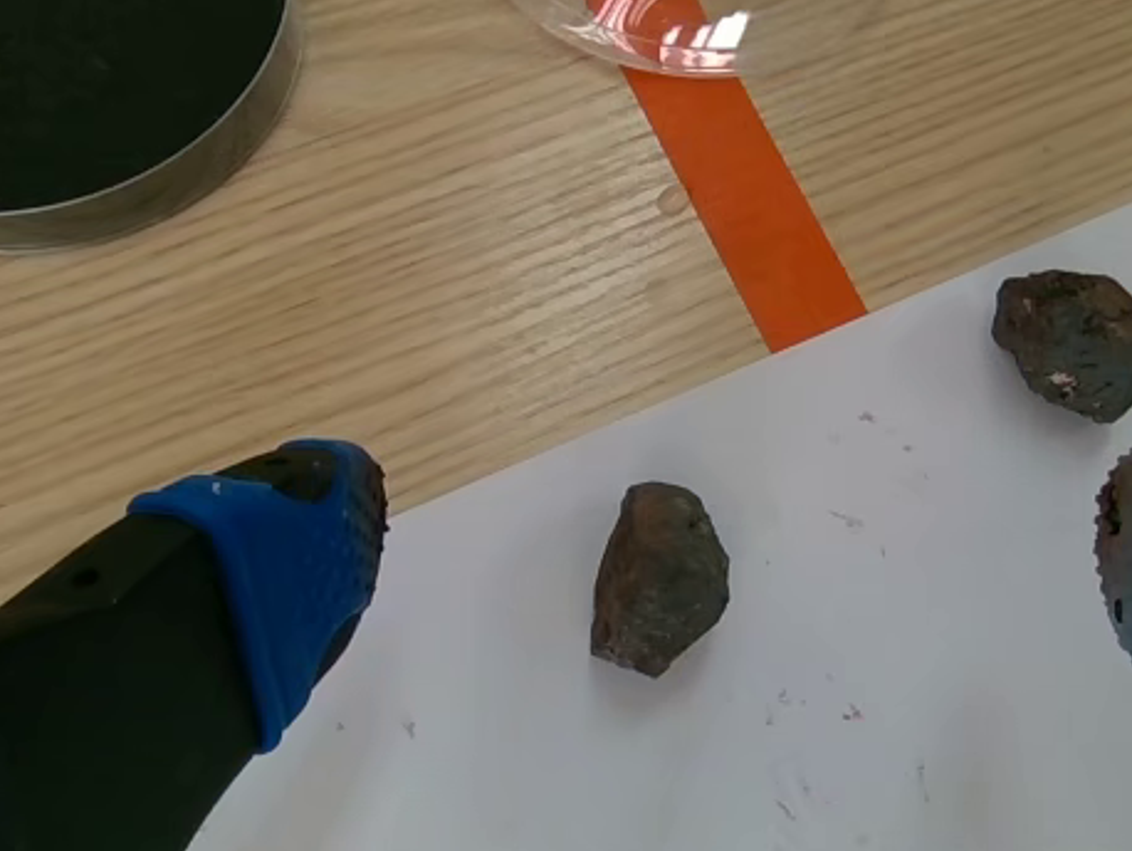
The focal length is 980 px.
Width across the dark brown stone, please. (in cm) Just the number.
Answer:
1.9
Where along the depth axis is the dark brown stone, counting from the camera? (in cm) Just the number.
Answer:
13.4
how long is the dark brown stone actually, not in the image
(in cm) Just the number.
Answer:
2.7
